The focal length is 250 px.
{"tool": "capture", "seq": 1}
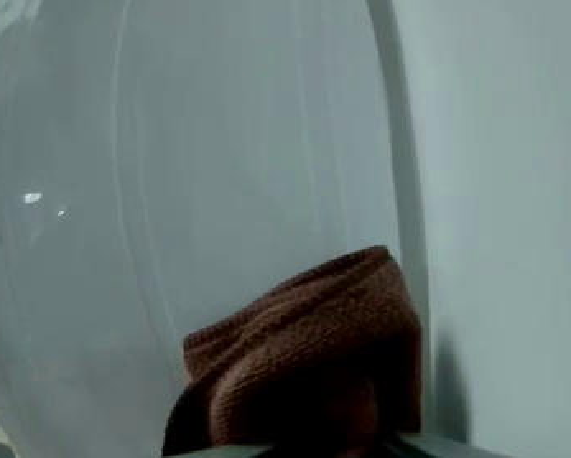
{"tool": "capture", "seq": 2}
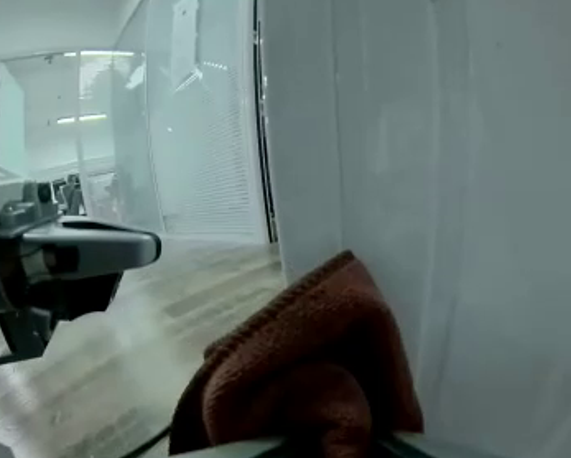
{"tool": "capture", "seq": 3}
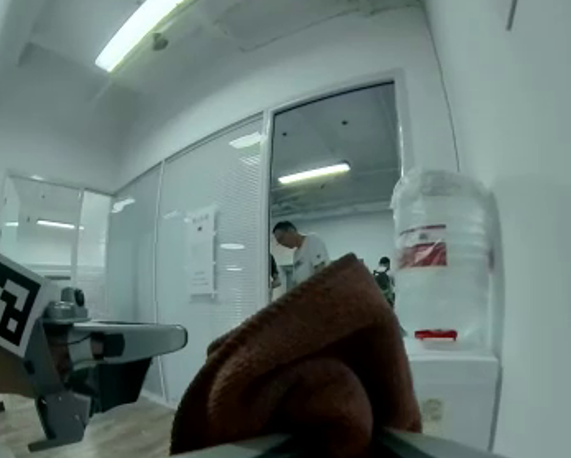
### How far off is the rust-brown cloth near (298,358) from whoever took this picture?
approx. 8.2 cm

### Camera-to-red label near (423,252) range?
approx. 53.1 cm

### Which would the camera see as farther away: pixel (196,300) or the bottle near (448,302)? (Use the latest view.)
pixel (196,300)

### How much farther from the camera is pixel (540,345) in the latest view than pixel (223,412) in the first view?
15.9 cm

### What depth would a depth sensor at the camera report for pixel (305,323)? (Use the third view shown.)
approx. 8.7 cm

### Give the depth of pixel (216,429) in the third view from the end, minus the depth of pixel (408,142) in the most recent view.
-123.5 cm

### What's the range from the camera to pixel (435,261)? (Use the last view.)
approx. 50.4 cm

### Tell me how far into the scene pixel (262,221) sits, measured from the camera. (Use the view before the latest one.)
approx. 129.3 cm

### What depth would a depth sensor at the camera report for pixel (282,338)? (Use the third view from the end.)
approx. 8.1 cm

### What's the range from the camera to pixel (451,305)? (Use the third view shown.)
approx. 46.5 cm

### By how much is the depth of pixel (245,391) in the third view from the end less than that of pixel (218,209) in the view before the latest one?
146.0 cm

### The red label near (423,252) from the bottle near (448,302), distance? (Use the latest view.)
approx. 13.3 cm

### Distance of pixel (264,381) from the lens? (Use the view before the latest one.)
approx. 7.9 cm

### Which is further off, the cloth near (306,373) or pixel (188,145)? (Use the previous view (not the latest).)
pixel (188,145)

